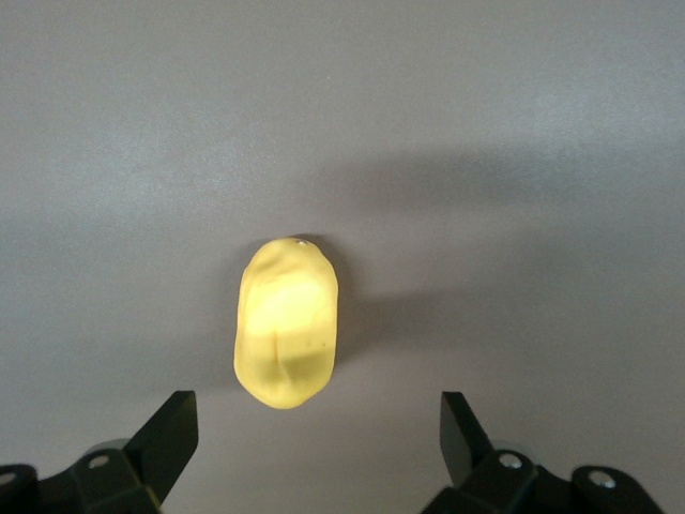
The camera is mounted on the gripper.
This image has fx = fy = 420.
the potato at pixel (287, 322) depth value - 19.6 cm
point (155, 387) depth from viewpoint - 24.4 cm
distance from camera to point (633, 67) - 21.3 cm
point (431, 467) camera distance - 25.6 cm
